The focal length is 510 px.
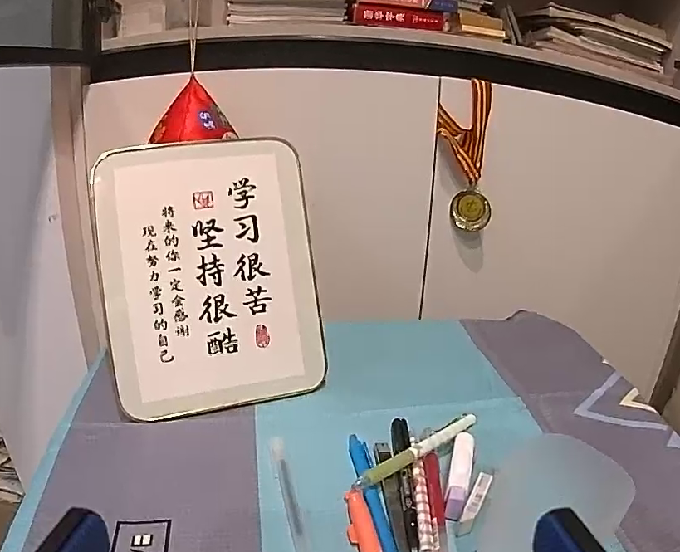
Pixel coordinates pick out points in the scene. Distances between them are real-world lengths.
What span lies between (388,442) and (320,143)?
0.462m

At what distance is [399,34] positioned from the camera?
27.07 inches

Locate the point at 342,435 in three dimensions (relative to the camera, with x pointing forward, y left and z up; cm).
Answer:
(40.5, -0.2, -13.1)

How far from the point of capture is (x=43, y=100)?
1.966 ft

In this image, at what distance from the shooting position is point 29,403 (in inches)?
29.85

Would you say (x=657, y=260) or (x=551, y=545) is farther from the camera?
(x=657, y=260)

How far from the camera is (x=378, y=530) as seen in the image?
30.0 centimetres

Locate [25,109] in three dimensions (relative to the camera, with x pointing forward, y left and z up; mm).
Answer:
(599, 437, 258)

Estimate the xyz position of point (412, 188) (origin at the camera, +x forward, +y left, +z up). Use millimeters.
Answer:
(752, -107, 134)

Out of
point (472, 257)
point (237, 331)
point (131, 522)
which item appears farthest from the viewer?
point (472, 257)

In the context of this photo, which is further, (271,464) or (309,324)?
(309,324)

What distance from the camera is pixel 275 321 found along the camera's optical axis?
456 mm

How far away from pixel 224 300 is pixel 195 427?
11.3 cm

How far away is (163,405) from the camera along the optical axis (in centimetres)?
40.9

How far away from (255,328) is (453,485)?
0.725 feet

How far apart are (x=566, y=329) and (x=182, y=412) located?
19.59 inches

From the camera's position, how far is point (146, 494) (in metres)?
0.323

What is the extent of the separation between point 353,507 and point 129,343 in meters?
0.232

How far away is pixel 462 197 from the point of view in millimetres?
752

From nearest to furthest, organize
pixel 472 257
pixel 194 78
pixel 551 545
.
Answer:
pixel 551 545 < pixel 194 78 < pixel 472 257

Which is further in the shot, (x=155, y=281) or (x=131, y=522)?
(x=155, y=281)

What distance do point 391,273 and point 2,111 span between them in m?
0.645

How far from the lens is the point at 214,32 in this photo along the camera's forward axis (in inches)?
26.37
